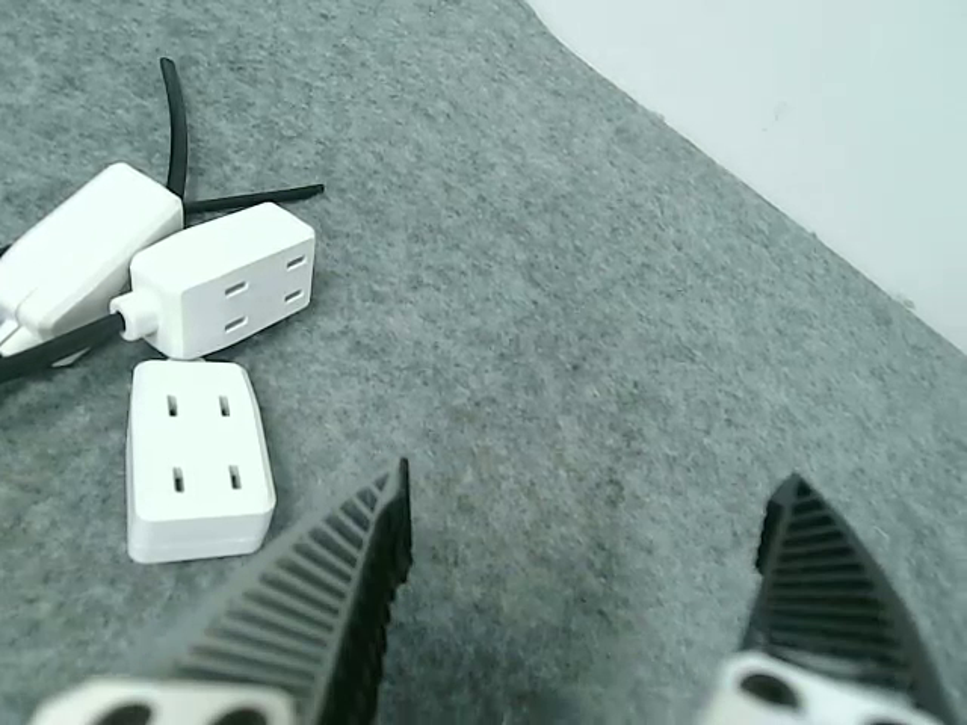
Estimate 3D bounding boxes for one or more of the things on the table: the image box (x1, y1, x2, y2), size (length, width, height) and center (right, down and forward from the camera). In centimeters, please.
white power strip: [127, 361, 277, 563], [4.7, 2.8, 2.8], [-7.0, 2.4, 16.2] cm
white power strip: [110, 204, 316, 359], [5.1, 2.7, 3.2], [-7.3, -1.8, 18.6] cm

